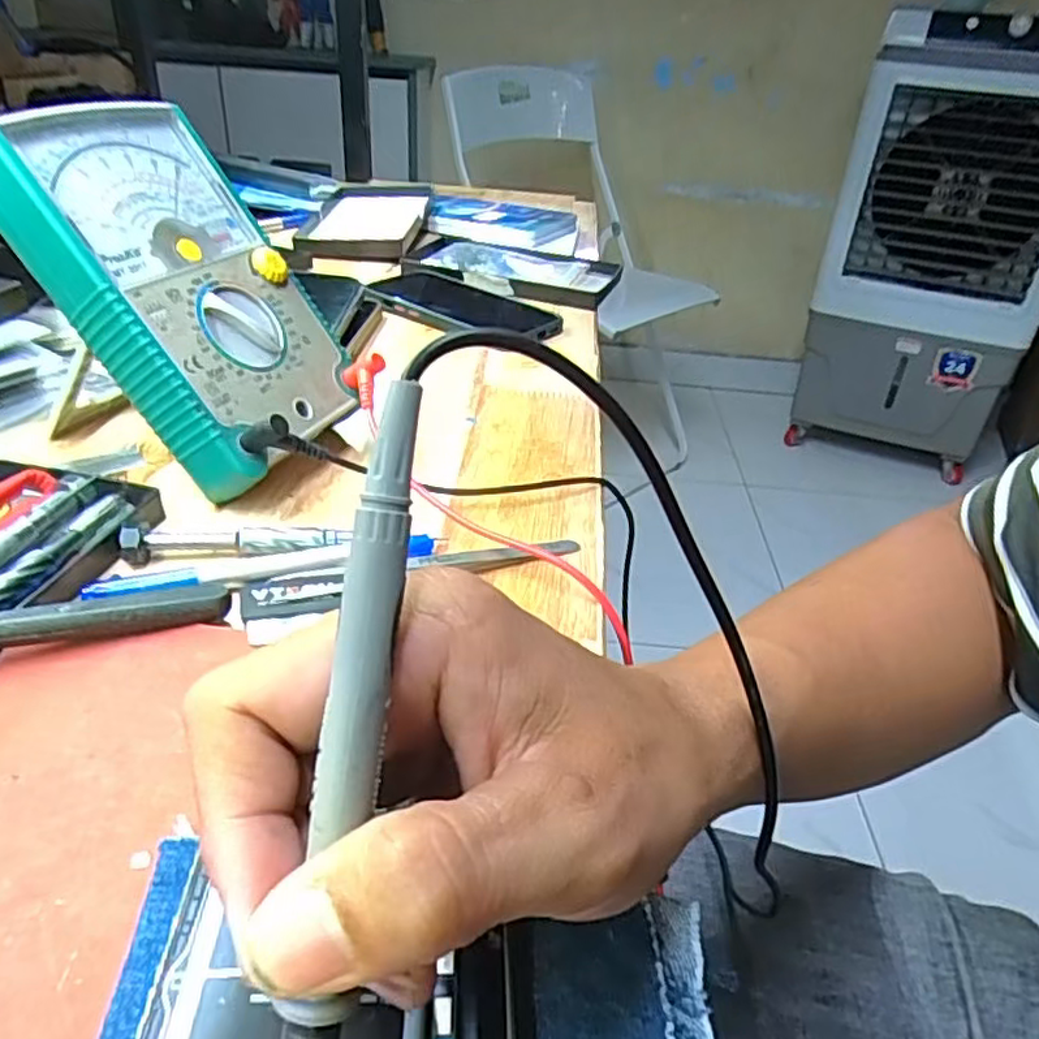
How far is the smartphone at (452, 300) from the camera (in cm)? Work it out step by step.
Edges: (381, 280), (548, 339)
Physical size across the view ≈ 13.4 cm
Size in the image = √((548 - 381)² + (339 - 280)²) = 177 px
Focal length ≈ 780 px
Depth = focal length · physical size / size in the image = 780 · 13.4 / 177 = 59.1 cm
